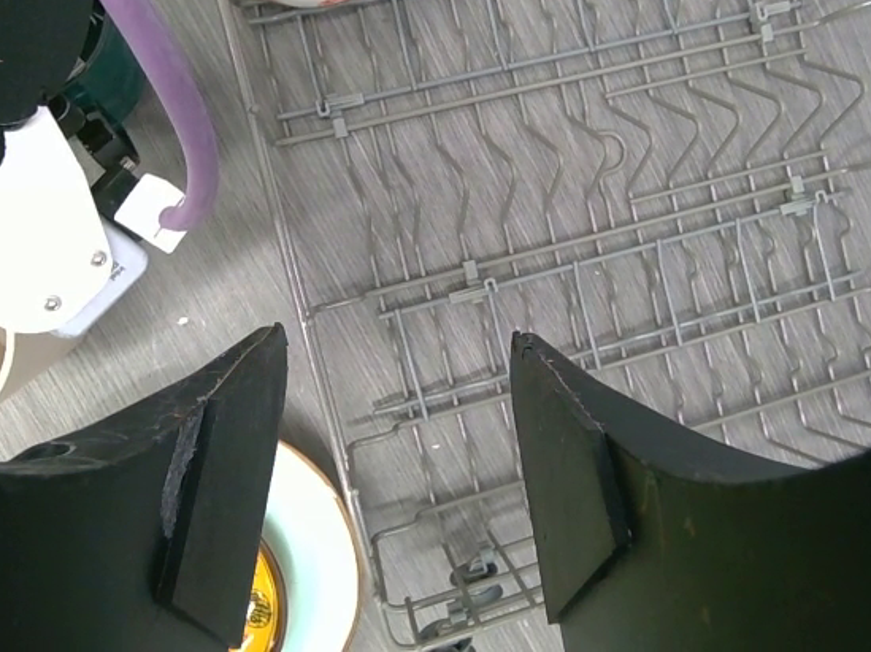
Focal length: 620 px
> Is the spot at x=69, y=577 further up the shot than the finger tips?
no
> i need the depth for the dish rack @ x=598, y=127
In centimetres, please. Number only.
40.3
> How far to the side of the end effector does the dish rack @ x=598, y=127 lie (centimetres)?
right by 12.5
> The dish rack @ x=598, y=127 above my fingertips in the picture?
yes
